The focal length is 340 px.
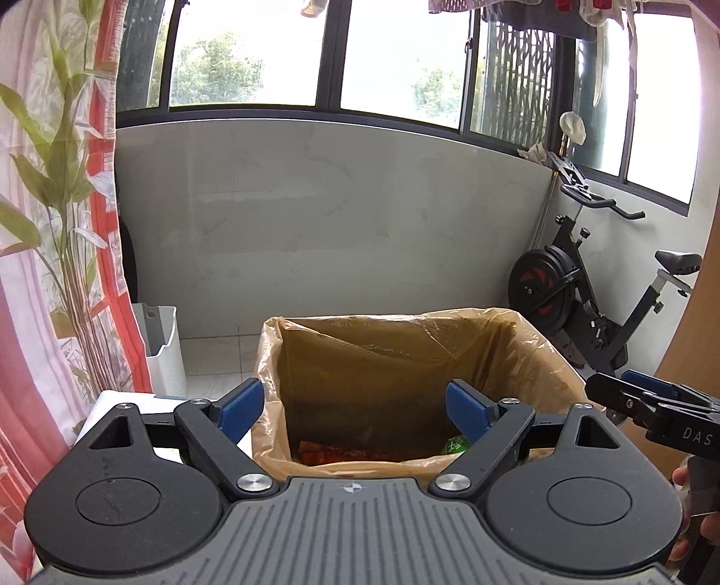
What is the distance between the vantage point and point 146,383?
730 mm

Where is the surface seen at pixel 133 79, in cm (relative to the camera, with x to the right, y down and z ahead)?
(-99.1, -101.6, 102.0)

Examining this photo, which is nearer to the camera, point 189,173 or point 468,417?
point 468,417

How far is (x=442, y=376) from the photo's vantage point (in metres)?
0.398

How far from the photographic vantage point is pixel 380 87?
138.1cm

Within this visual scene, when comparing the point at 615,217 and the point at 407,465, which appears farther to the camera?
the point at 615,217

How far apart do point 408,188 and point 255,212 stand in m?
0.709

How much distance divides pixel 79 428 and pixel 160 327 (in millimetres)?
683

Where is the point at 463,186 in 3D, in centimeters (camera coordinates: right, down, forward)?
(56.4, -60.2, 158.7)

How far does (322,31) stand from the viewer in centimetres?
116.0

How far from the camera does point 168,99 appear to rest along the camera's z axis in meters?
1.088

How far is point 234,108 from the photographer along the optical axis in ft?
3.979

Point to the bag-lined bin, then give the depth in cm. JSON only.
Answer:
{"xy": [531, 342], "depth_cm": 35.6}

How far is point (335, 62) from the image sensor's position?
1.255 meters

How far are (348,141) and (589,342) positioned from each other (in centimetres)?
145.0

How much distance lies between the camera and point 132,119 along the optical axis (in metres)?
1.048

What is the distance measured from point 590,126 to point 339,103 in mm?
1578

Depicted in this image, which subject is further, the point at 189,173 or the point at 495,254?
the point at 495,254
